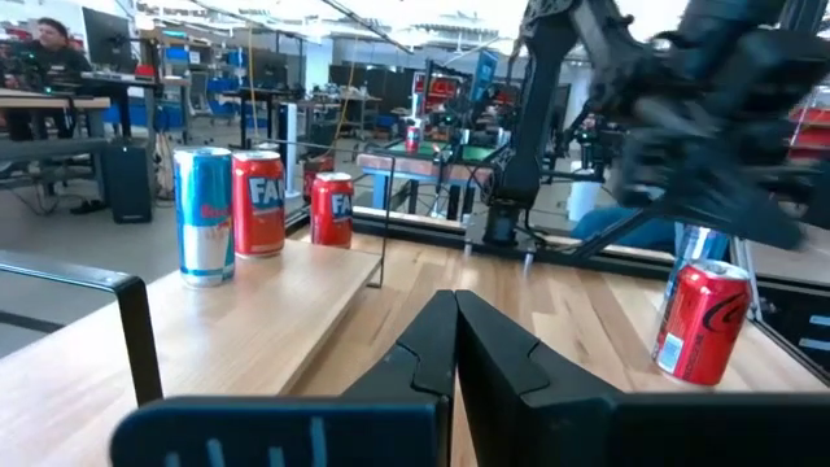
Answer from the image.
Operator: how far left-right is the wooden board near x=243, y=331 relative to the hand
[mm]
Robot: 161 mm left, more or less.
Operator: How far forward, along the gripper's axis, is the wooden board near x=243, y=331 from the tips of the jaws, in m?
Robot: Close to 0.213 m.
